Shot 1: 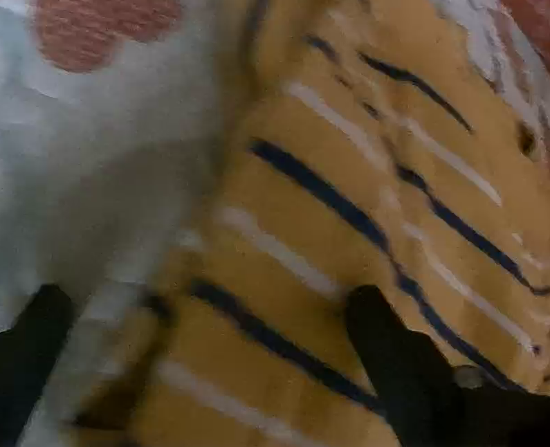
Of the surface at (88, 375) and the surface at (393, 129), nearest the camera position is the surface at (88, 375).
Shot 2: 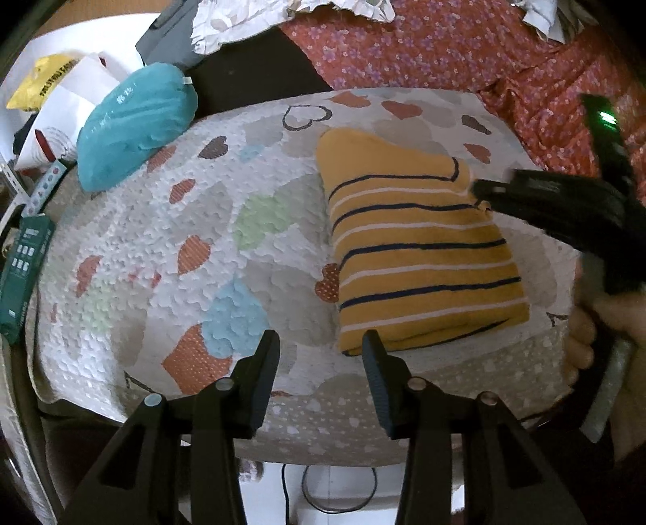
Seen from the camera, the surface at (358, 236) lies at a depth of 22.3 centimeters.
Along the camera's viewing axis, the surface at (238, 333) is 24.4 centimeters out.
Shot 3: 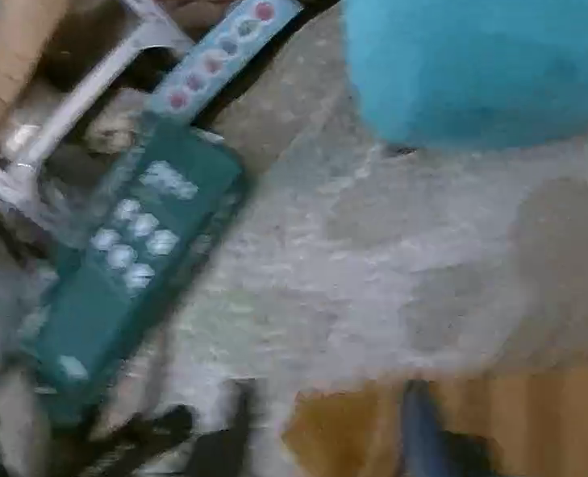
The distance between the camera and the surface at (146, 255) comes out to 45.5 centimeters.
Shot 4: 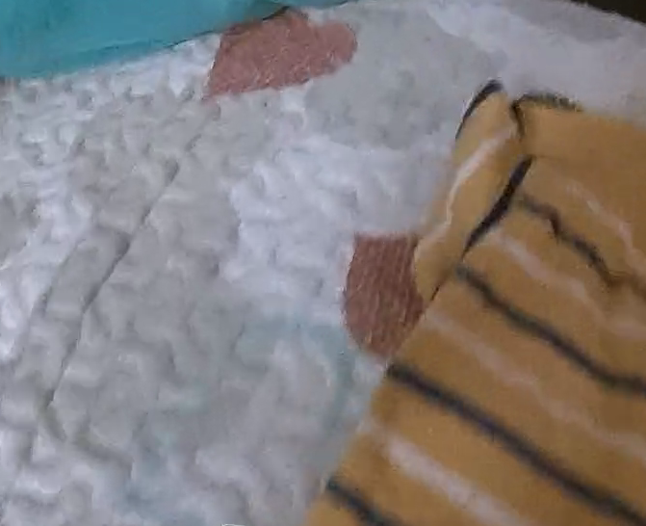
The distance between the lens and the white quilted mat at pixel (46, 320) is 23.1 centimeters.
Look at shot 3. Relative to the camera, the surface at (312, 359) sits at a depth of 35.3 centimeters.
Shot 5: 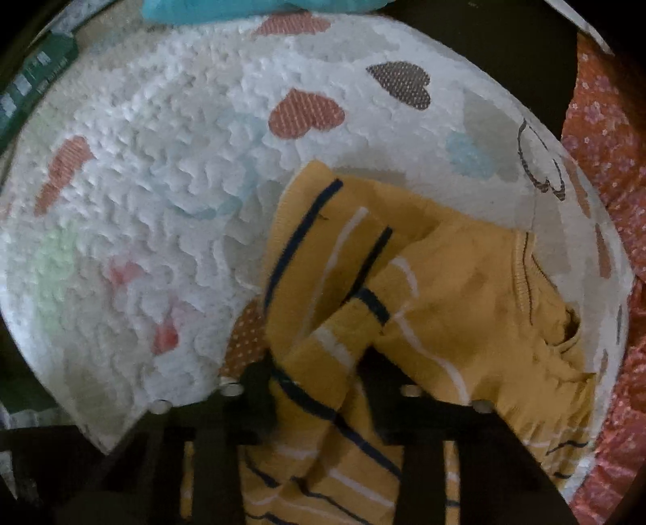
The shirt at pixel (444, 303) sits 10.3 centimeters from the camera.
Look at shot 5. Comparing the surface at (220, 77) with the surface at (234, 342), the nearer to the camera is the surface at (234, 342).
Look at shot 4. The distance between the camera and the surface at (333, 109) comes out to 30.6 centimeters.
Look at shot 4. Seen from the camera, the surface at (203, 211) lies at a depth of 26.5 centimeters.
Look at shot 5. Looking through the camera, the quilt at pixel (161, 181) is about 13.3 centimeters away.
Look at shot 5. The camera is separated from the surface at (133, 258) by 12.2 centimeters.
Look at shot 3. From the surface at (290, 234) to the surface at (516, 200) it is 20.4 centimeters.
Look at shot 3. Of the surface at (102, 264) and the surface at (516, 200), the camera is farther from the surface at (102, 264).
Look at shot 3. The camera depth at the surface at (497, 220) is 32.0 centimeters.
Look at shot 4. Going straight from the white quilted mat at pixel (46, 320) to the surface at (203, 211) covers 8.4 centimeters.
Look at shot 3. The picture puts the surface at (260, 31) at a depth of 52.1 centimeters.
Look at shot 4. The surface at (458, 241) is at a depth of 21.5 centimeters.
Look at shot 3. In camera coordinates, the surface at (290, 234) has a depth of 44.7 centimeters.
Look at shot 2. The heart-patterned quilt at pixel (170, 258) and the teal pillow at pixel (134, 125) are 38.7 centimeters apart.
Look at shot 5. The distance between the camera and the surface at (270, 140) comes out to 14.6 centimeters.
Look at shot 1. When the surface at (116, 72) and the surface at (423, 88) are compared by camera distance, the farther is the surface at (423, 88).
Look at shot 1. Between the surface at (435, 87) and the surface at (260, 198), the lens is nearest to the surface at (260, 198).
